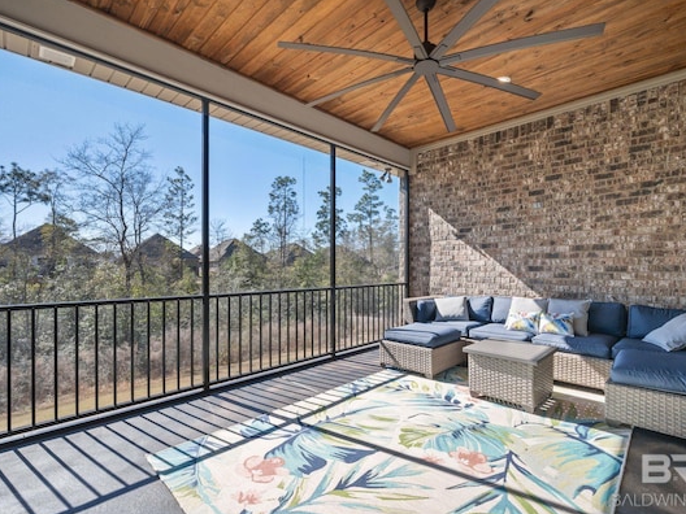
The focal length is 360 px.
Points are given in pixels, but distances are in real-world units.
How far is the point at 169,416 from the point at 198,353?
0.96 metres

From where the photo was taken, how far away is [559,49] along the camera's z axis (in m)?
3.29

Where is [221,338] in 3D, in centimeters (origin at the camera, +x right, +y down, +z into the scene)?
(-138, 93, 417)

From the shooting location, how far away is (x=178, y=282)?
3775mm

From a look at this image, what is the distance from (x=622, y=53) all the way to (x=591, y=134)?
1.11 m

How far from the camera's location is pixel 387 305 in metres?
5.93

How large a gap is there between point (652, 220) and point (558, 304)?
1351 millimetres

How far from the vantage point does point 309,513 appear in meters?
1.82

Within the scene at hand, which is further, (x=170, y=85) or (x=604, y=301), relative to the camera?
(x=604, y=301)

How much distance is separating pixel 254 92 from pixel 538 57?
288cm

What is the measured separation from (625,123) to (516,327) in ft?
8.77

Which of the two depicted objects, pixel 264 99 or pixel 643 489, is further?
pixel 264 99

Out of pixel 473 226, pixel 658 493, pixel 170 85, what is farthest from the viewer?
pixel 473 226

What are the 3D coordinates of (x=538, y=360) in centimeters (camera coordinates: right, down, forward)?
(165, 87, 297)

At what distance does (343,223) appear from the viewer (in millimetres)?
5275

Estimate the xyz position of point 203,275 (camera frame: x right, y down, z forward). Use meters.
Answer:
(-1.36, 0.19, 3.58)

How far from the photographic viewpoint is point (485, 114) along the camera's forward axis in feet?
15.8

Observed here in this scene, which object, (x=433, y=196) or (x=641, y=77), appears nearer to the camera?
(x=641, y=77)

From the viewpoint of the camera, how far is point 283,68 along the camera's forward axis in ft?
12.0

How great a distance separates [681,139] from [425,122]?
285 centimetres

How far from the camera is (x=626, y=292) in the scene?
404 cm

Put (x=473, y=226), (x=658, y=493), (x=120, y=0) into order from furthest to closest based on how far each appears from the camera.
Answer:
1. (x=473, y=226)
2. (x=120, y=0)
3. (x=658, y=493)

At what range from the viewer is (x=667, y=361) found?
263 centimetres
